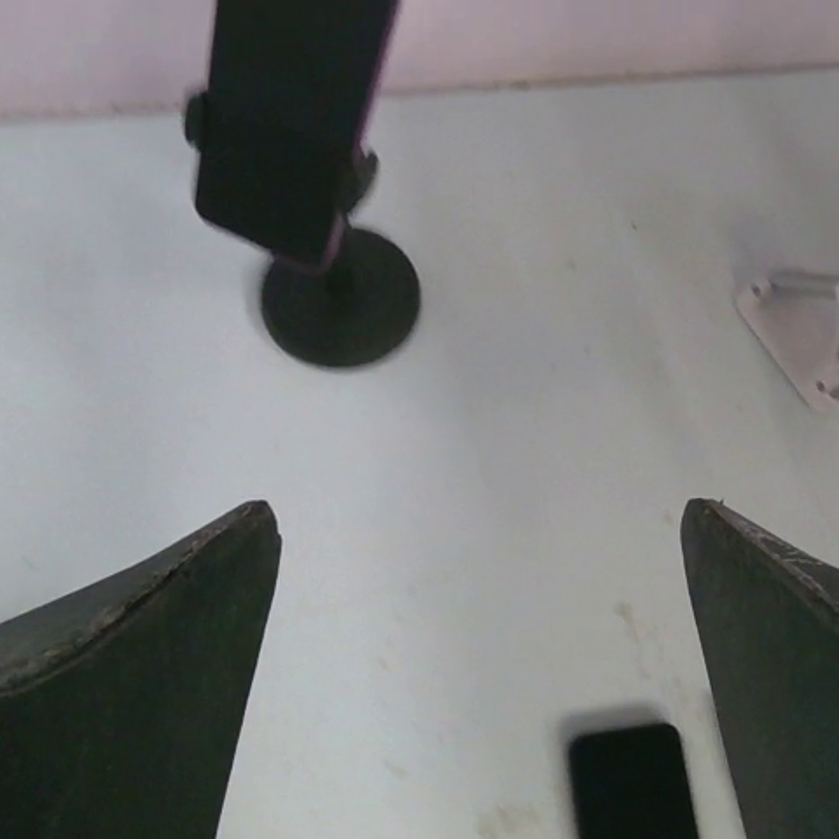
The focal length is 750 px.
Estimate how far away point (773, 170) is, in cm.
64.3
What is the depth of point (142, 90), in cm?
57.6
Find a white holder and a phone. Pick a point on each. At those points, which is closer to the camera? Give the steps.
White holder: at (820, 315), depth ≈ 57.9 cm
Phone: at (624, 761), depth ≈ 44.8 cm
Depths: 44.8 < 57.9
Answer: phone
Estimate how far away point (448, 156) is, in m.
0.604
